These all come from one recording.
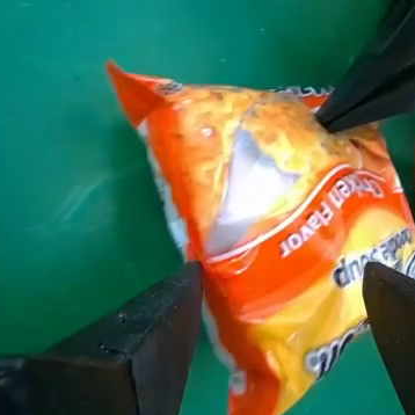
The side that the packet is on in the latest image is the right.
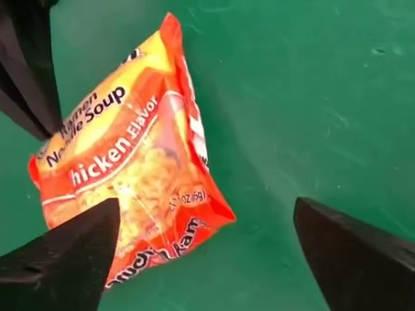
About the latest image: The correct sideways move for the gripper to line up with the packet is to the left.
